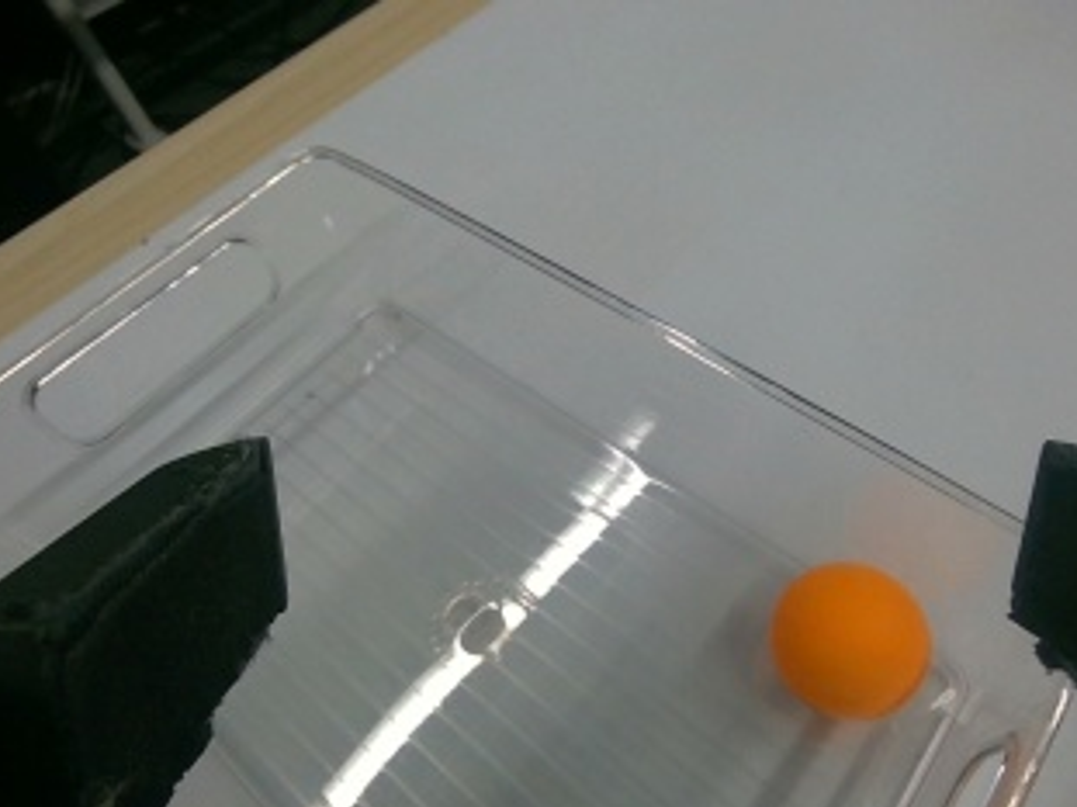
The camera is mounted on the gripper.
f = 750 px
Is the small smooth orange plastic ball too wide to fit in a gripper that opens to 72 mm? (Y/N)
N
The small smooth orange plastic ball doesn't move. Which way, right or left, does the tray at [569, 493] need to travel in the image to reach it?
right
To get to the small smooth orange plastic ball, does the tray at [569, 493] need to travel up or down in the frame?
down
